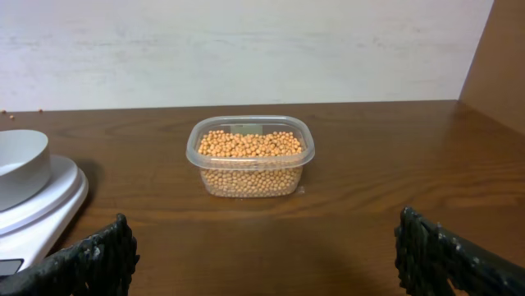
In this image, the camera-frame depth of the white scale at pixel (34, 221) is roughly 28.4 centimetres.
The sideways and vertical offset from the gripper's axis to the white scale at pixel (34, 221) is 24.4 centimetres to the left and 12.0 centimetres down.
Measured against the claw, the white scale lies left.
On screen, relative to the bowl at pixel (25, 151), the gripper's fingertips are lower.
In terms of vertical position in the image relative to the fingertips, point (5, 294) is further down.
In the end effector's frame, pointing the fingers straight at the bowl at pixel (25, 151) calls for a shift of 29.7 centimetres to the left and 7.2 centimetres down.
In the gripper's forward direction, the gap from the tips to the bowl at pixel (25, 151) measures 22.5 centimetres.
